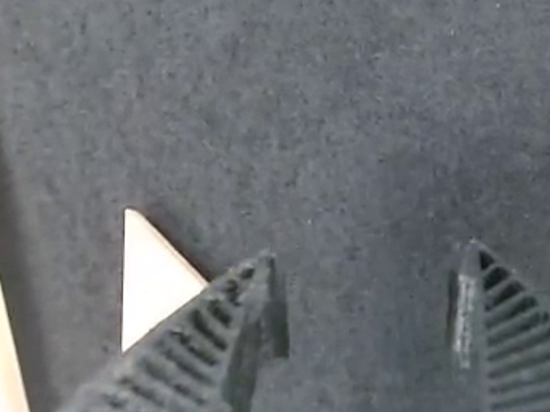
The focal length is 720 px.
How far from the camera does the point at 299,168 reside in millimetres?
163

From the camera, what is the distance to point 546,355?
9.9 centimetres

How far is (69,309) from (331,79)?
0.079 meters

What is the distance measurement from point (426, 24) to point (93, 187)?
84 millimetres

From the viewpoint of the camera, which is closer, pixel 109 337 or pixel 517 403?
pixel 517 403

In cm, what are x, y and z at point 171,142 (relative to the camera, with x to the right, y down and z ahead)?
(-2.3, -1.4, 16.8)

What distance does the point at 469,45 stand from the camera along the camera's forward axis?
0.515 feet

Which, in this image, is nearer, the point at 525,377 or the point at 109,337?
the point at 525,377

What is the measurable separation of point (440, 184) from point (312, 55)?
0.041 m

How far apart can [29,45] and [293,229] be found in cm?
7.6

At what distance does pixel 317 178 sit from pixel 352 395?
0.157ft

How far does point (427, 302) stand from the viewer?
156 millimetres

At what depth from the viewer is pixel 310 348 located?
0.160 metres

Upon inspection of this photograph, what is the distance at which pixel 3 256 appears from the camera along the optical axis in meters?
0.174

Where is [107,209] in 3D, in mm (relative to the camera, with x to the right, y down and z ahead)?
(-38, 1, 170)

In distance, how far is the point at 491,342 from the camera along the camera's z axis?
10.3 cm

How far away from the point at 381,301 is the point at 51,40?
97 mm

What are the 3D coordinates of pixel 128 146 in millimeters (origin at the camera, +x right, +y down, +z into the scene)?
(-33, -14, 170)

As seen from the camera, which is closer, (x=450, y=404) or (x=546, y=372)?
(x=546, y=372)

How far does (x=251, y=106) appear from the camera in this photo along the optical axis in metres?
0.165

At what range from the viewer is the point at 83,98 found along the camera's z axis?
173mm
